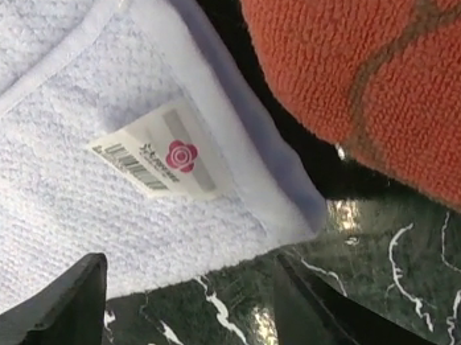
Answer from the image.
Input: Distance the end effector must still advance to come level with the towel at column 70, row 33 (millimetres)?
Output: Roughly 70 millimetres
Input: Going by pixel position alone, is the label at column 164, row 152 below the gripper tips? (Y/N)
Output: N
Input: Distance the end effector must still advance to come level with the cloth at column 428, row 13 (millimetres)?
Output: Roughly 14 millimetres
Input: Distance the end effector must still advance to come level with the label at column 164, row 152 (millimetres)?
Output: Roughly 31 millimetres
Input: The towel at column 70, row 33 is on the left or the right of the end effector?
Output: Left
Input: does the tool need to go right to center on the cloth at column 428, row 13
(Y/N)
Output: Y
